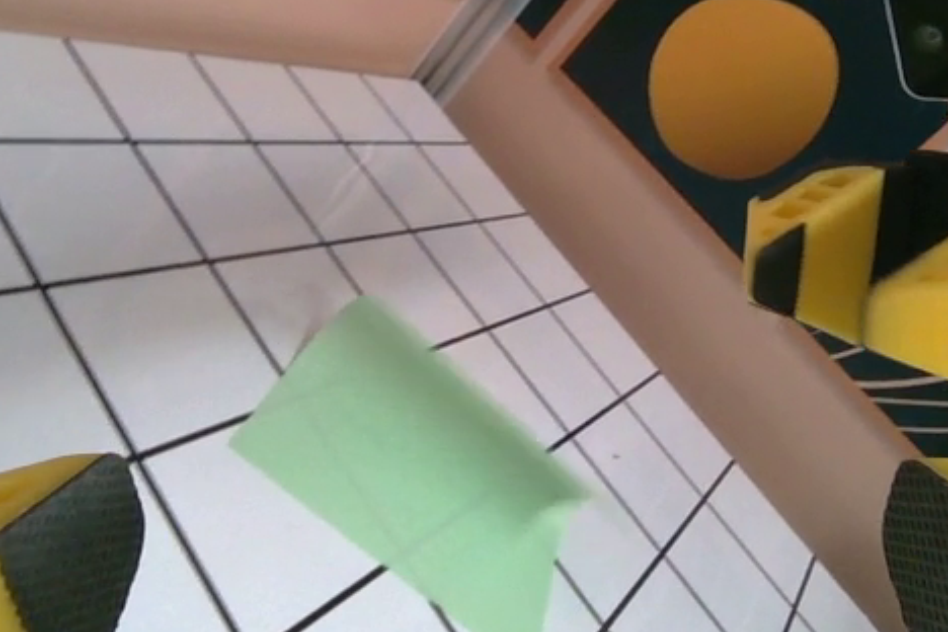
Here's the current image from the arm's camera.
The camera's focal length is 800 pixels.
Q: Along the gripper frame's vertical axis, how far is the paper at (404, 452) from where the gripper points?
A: 26.2 centimeters down.
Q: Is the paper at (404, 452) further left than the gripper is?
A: Yes.
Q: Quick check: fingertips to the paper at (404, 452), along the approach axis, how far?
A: Approximately 28.1 centimeters.
